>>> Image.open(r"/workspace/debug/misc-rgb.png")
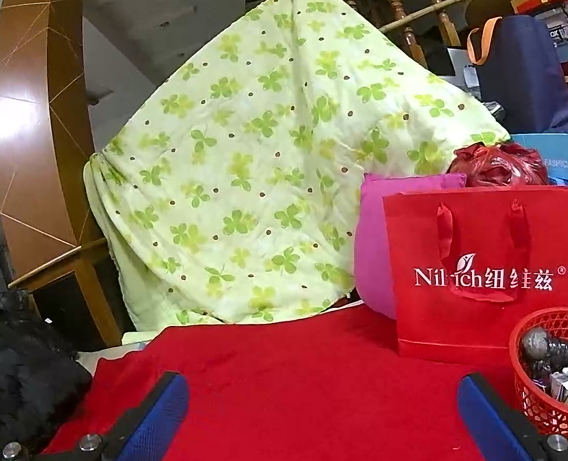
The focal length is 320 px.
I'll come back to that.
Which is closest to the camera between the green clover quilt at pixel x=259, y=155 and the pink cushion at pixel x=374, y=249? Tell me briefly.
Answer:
That's the pink cushion.
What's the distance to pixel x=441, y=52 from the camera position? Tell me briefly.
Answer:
Depth: 128.9 centimeters.
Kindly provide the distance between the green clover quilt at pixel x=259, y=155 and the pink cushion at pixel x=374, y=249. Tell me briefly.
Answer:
I get 62.4 centimeters.
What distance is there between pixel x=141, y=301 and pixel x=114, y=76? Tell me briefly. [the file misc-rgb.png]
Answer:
Around 316.9 centimeters, point to point.
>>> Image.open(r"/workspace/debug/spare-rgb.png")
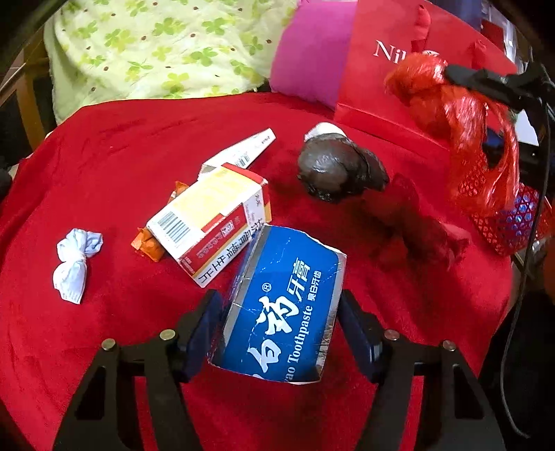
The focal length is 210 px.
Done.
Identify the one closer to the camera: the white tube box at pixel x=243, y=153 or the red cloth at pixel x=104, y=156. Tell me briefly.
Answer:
The white tube box, I think.
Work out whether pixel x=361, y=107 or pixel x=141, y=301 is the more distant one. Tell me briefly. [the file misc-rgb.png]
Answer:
Farther: pixel x=141, y=301
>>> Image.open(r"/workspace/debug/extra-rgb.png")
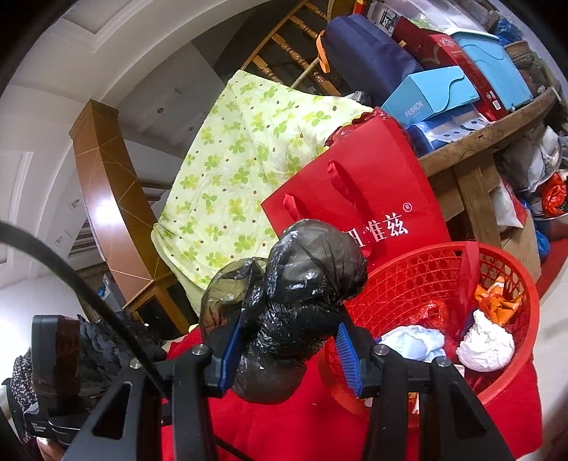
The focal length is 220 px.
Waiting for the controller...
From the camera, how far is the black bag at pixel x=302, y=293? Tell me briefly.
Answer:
9.2 centimeters.
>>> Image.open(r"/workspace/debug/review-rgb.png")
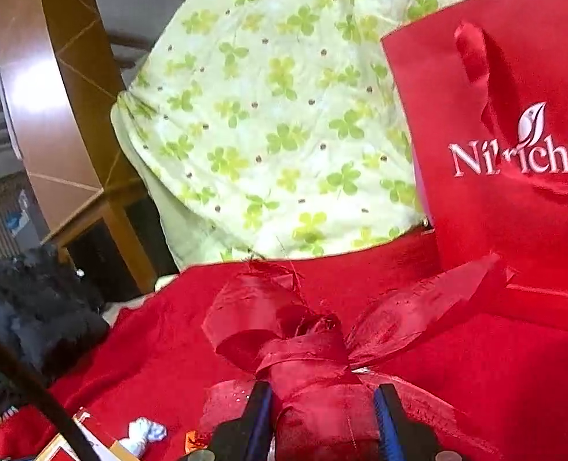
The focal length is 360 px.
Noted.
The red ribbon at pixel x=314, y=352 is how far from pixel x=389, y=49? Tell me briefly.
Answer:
That's roughly 35.4 centimeters.
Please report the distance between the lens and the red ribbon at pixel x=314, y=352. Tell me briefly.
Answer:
Close to 11.2 centimeters.
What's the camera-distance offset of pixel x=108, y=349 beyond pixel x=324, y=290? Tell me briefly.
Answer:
About 11.9 centimeters further away.
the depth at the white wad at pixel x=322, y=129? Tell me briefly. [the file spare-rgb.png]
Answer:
The depth is 21.1 centimeters.
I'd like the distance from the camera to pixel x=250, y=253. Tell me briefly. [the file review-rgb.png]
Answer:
Pixel x=250, y=253 sits about 104.0 centimeters away.
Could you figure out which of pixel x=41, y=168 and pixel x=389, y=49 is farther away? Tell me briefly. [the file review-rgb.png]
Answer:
The farther one is pixel x=41, y=168.
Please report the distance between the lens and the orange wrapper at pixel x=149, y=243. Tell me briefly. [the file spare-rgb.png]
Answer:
14.7 centimeters or so.
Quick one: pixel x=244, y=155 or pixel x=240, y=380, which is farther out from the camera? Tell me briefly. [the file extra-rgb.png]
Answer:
It would be pixel x=244, y=155.
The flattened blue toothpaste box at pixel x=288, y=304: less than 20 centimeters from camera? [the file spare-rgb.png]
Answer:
yes
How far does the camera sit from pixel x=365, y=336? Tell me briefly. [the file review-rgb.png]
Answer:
Around 12.8 centimeters.
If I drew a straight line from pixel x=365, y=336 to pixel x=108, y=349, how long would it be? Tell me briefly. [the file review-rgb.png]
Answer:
Looks like 81.0 centimeters.
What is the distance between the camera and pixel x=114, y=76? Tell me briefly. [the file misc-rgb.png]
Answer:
It's about 305.1 centimeters away.
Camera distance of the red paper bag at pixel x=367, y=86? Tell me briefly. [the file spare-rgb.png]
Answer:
It's about 28.5 centimeters away.
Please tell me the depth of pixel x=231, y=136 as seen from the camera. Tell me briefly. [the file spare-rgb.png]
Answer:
Close to 30.2 centimeters.
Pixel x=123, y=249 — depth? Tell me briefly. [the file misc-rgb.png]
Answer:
That's 116.1 centimeters.
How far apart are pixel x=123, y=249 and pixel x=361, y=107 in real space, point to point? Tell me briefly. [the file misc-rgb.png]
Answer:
Best guess: 100.1 centimeters.
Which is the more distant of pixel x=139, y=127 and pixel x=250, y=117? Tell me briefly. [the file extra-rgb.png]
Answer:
Pixel x=139, y=127 is deeper.
